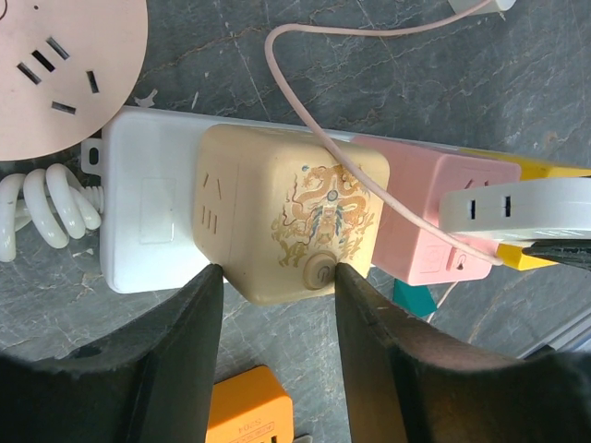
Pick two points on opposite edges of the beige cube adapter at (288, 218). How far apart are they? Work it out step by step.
Actual size ≈ 7.4 cm
Endpoints: (193, 209), (377, 227)
Size in pixels = sqrt((377 - 193)^2 + (227 - 209)^2) = 185 px
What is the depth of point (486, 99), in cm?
29.7
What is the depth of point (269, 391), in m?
0.248
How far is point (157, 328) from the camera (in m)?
0.087
